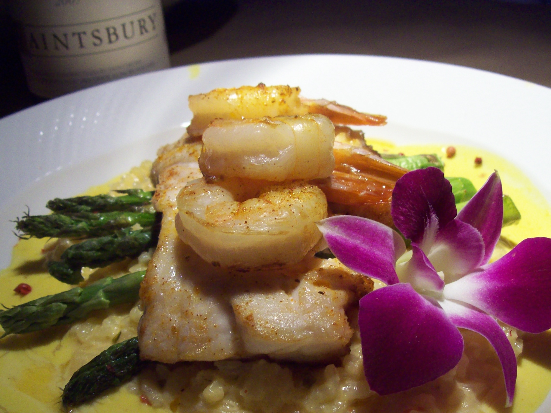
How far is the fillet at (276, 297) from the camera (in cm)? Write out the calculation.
Opposite edges: (141, 283), (373, 283)
Real size ≈ 7.4 cm
Size in the image = 373 - 141 = 232 px
Focal length ≈ 640 px
Distance = focal length * real size / size in the image = 640 * 7.4 / 232 = 20.4 cm
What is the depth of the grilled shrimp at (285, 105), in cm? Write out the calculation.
Opposite edges: (189, 126), (385, 116)
Real size ≈ 7.2 cm
Size in the image = sqrt((385 - 189)^2 + (126 - 116)^2) = 196 px
Distance = focal length * real size / size in the image = 640 * 7.2 / 196 = 23.5 cm
